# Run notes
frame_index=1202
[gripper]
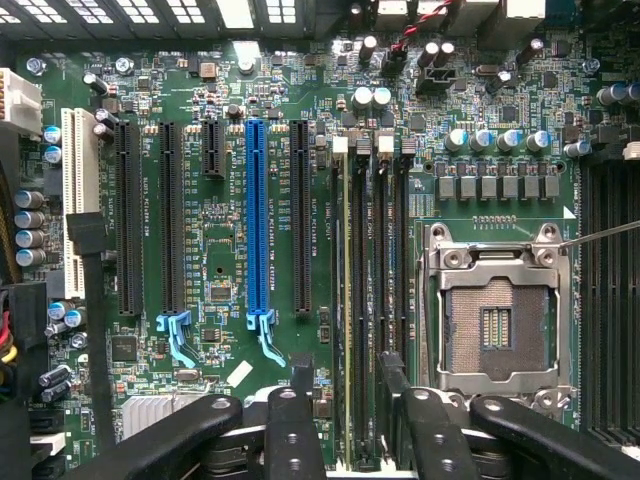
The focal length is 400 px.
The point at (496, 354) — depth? 192 millimeters
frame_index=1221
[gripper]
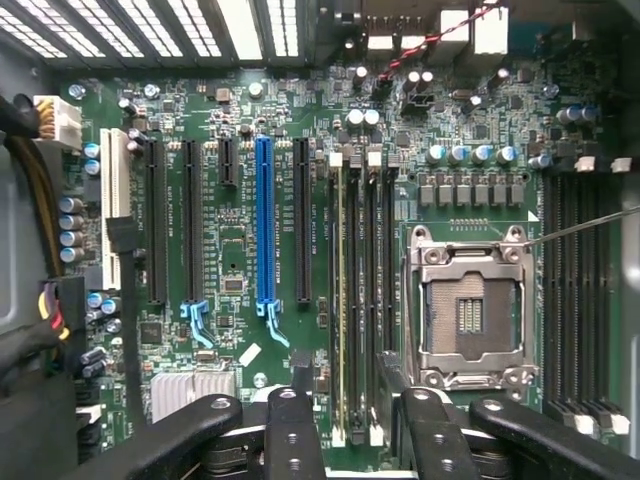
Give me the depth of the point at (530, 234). 227 millimeters
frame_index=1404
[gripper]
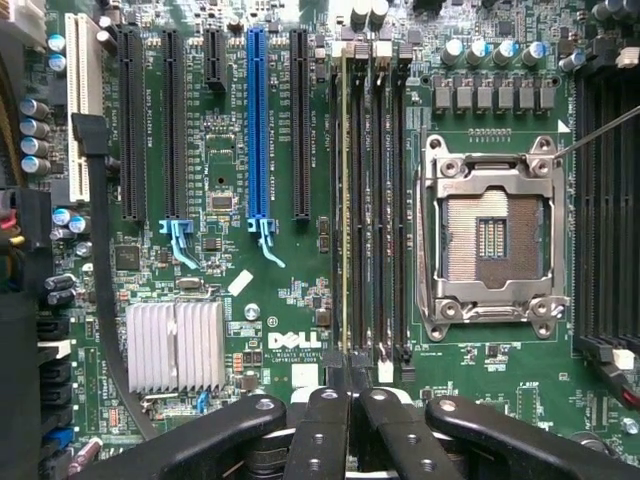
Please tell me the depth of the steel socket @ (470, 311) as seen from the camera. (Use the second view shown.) 225 millimeters
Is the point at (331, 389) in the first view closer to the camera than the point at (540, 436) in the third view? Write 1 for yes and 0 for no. 0
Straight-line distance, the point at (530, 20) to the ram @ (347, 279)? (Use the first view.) 138 millimeters
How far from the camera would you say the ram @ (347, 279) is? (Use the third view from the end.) 190 millimeters
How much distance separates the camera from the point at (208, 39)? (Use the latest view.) 185 millimeters
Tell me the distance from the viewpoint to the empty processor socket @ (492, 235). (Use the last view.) 196 millimeters
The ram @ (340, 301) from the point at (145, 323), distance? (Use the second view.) 111 millimeters
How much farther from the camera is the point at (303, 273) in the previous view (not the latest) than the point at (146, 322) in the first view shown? 30 millimeters
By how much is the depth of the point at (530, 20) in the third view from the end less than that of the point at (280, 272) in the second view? 57 millimeters
